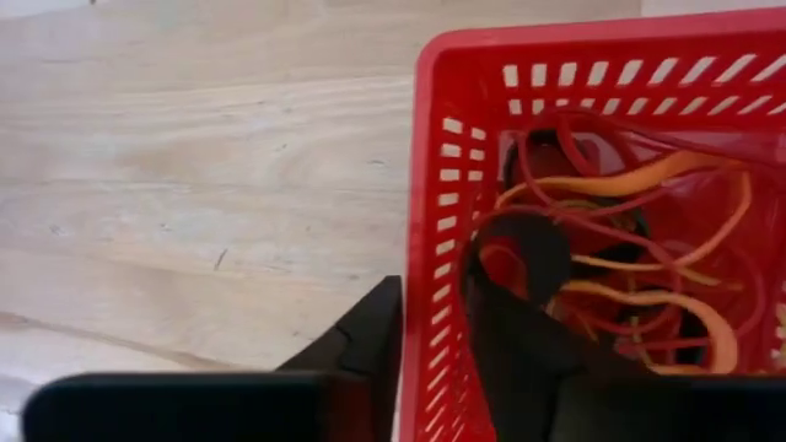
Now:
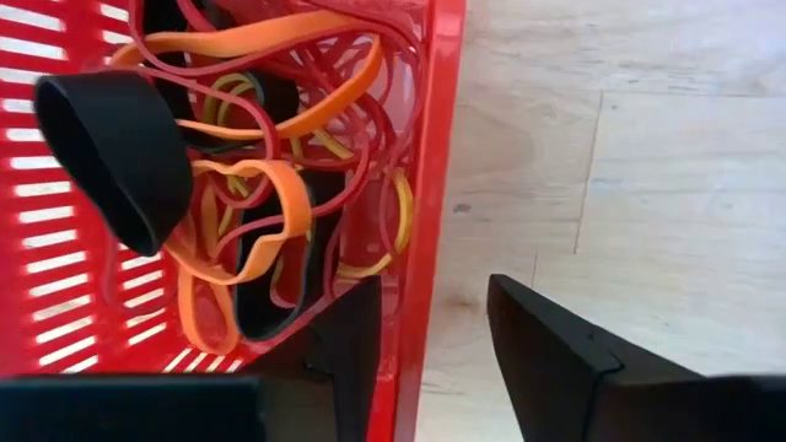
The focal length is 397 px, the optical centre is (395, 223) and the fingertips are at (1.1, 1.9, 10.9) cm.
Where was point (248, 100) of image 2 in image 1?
[645, 237]
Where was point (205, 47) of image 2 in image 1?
[593, 188]
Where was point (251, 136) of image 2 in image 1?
[647, 270]
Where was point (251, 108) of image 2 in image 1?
[650, 245]
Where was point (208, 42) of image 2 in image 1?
[596, 185]
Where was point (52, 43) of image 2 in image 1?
[452, 190]
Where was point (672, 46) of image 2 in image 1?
out of view
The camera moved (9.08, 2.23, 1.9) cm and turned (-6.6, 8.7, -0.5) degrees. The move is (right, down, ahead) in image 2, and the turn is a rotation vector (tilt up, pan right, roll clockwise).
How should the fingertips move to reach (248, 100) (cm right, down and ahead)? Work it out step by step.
Same point in image 1: (645, 237)
Lens distortion: small
Without the rotation = (645, 237) rotated by (6.6, -8.7, 0.5) degrees = (568, 194)
Parallax in x = 568 - 248 = 320 px
Pixels from centre = 568 - 395 = 173 px
Depth = (focal length * move right - pixels from centre * move ahead) / parallax = (397 * 9.08 - 173 * 1.9) / 320 = (3604.76 - 328.7) / 320 = 3276.06 / 320 = 10.2 cm
Right of the camera = (x - centre x) * depth / focal length = (248 - 395) * 10.2 / 397 = -3.8 cm
Down from the camera = (y - centre y) * depth / focal length = (100 - 223) * 10.2 / 397 = -3.2 cm
Offset = (right, down, depth) - fingertips = (-3.8, -3.2, 10.2) - (1.1, 1.9, 10.9) = (-4.9, -5.1, -0.7) cm
Would the fingertips close on that exact spot? no
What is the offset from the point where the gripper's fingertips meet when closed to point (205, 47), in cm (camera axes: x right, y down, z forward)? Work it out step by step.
Same point in image 1: (593, 188)
Lens distortion: small
Without the rotation = (593, 188) rotated by (6.6, -8.7, 0.5) degrees = (525, 146)
Parallax in x = 525 - 205 = 320 px
Pixels from centre = 525 - 395 = 130 px
Depth = (focal length * move right - pixels from centre * move ahead) / parallax = (397 * 9.08 - 130 * 1.9) / 320 = (3604.76 - 247) / 320 = 3357.76 / 320 = 10.5 cm
Right of the camera = (x - centre x) * depth / focal length = (205 - 395) * 10.5 / 397 = -5.0 cm
Down from the camera = (y - centre y) * depth / focal length = (47 - 223) * 10.5 / 397 = -4.7 cm
Offset = (right, down, depth) - fingertips = (-5.0, -4.7, 10.5) - (1.1, 1.9, 10.9) = (-6.1, -6.6, -0.4) cm
Would the fingertips close on that exact spot? no
